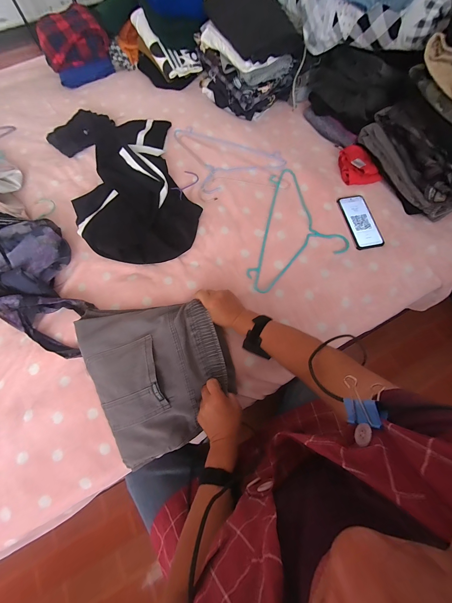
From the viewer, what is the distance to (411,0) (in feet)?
1.69

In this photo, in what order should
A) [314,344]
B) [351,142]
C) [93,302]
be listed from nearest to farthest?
[314,344] → [93,302] → [351,142]

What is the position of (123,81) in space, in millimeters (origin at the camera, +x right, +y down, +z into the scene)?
(-400, -857, 956)

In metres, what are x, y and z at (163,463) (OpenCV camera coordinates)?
(-0.141, 0.363, 0.552)

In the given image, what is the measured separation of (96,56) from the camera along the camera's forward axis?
3.080 feet

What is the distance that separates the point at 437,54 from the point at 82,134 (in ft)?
3.17

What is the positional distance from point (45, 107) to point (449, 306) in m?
1.85

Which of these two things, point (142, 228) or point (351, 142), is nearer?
point (142, 228)

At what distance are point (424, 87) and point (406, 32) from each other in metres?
0.13

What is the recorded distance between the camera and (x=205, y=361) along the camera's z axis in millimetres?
532

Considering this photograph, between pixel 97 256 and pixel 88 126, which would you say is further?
pixel 88 126

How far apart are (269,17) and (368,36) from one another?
31.2 cm

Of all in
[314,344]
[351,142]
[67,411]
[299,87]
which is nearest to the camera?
[314,344]

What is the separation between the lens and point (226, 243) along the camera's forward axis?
2.165 feet

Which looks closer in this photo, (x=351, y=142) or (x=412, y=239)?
(x=412, y=239)

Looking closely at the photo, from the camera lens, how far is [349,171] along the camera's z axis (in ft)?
2.31

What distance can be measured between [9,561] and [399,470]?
1.34 metres

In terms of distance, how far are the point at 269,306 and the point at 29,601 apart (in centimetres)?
129.6

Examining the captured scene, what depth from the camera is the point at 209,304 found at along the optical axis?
53.1 centimetres

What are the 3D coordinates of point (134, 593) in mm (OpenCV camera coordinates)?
(-314, 998, 838)

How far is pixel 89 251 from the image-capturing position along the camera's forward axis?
2.154ft

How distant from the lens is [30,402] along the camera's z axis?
0.54 meters

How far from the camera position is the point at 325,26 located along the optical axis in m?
0.65
